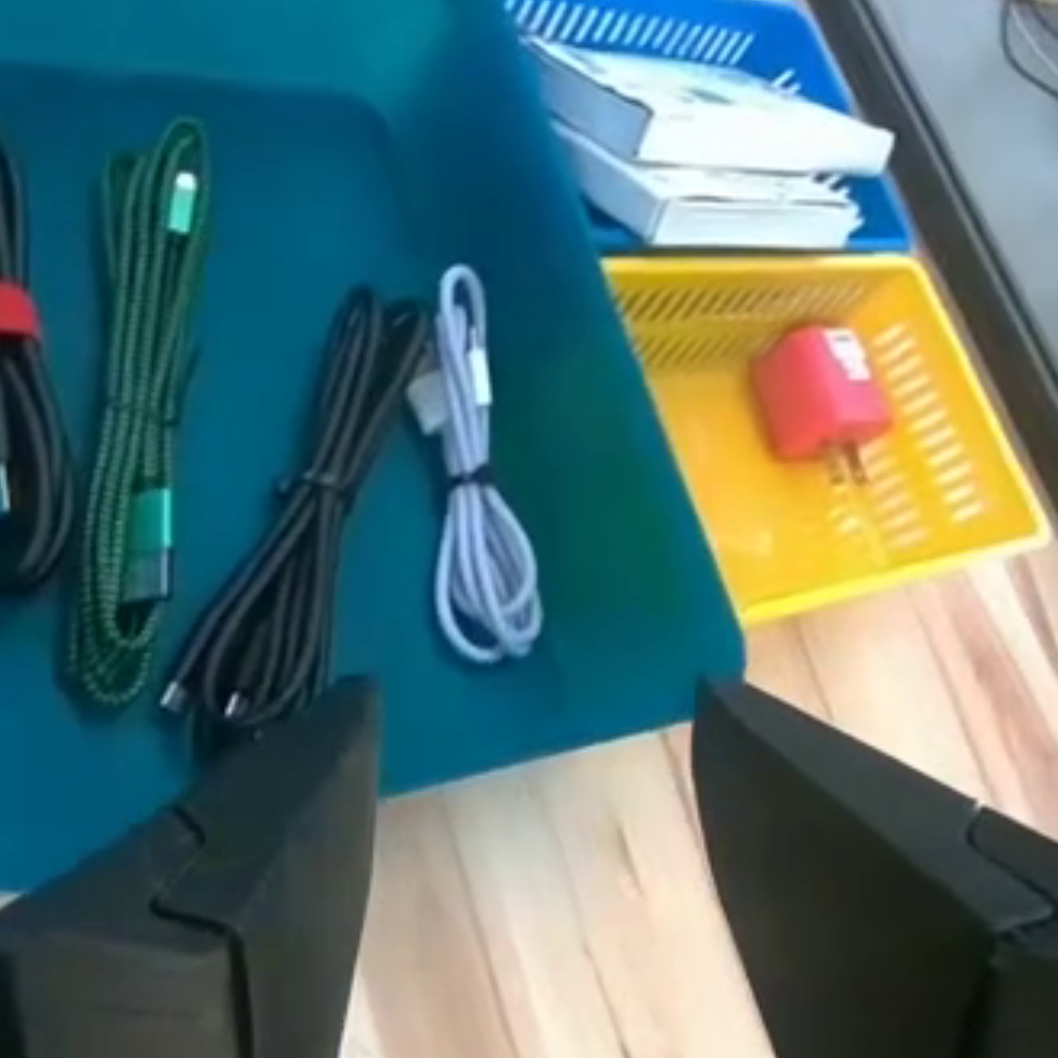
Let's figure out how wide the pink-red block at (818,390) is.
4.4 cm.

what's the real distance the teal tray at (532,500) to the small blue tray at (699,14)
21.6 cm.

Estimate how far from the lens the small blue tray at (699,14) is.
40.2 cm.

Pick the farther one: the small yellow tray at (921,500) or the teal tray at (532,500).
The small yellow tray.

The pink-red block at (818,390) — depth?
38.0 cm.

